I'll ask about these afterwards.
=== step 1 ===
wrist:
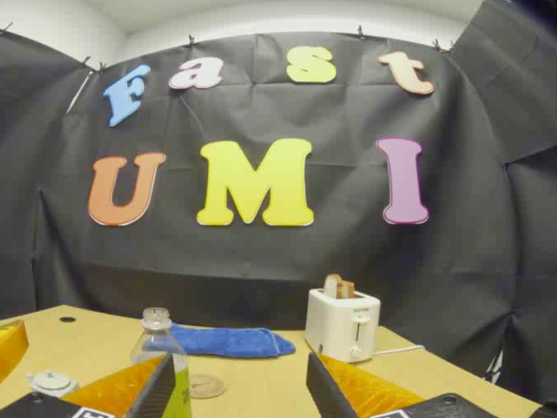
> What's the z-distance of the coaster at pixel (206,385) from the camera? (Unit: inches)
14.7 inches
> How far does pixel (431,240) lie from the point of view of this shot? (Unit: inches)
27.6 inches
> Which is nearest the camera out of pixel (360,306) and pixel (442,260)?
Pixel (360,306)
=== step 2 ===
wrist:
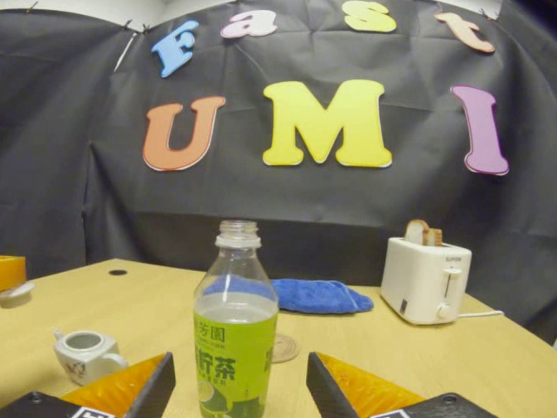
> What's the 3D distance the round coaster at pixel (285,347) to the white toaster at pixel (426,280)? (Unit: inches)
11.2 inches
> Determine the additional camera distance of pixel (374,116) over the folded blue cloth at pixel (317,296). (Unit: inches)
5.4 inches
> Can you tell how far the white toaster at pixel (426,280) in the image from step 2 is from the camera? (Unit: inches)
16.3 inches
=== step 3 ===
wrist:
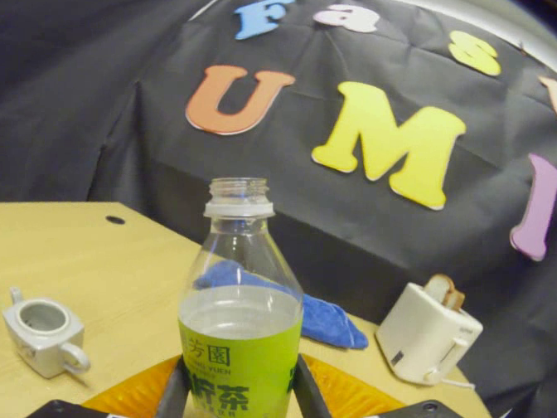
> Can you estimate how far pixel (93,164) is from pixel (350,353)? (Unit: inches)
43.2 inches
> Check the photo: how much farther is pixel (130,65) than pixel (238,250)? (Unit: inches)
28.1 inches
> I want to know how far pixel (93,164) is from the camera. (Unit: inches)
33.3 inches
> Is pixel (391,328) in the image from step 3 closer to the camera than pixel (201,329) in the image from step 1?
Yes
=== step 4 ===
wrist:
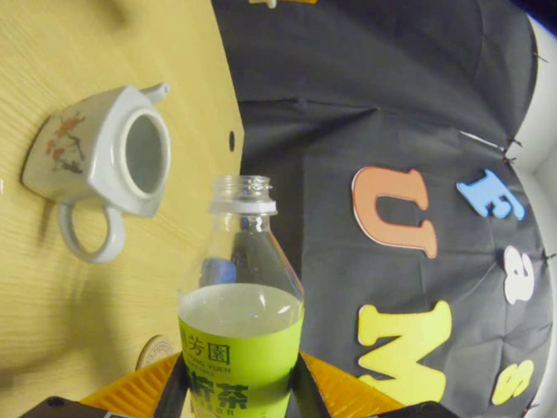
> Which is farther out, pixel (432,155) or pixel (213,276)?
Pixel (432,155)
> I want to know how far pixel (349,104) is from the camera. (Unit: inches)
37.8 inches
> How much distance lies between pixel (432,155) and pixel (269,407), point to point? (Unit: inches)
45.1 inches
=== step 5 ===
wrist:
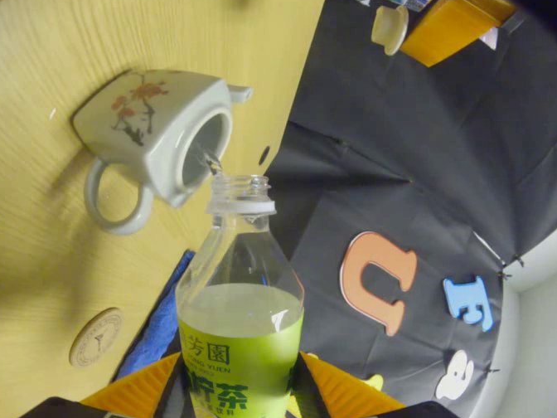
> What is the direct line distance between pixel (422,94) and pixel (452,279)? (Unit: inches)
32.8 inches
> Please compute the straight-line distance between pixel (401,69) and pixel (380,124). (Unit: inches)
10.2 inches
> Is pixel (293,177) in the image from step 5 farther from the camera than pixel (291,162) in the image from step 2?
Yes
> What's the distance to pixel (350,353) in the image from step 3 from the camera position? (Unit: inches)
16.8 inches
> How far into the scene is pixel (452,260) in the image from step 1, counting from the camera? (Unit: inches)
26.6 inches
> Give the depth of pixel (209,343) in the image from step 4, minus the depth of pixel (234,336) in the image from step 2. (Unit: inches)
-2.2 inches
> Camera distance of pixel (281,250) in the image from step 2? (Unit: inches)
28.8 inches
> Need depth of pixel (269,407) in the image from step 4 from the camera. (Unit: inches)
3.7 inches
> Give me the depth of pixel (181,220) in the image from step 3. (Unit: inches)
30.4 inches
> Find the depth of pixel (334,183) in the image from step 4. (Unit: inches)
32.2 inches
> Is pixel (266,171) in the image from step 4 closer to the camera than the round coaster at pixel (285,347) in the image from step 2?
No
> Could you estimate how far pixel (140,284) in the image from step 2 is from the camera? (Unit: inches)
23.6 inches
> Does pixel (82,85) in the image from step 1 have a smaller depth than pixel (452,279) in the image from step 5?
No
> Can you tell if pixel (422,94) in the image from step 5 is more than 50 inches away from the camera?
No
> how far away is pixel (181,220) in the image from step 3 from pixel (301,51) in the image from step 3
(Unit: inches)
30.5 inches
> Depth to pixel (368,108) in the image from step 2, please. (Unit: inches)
27.4 inches
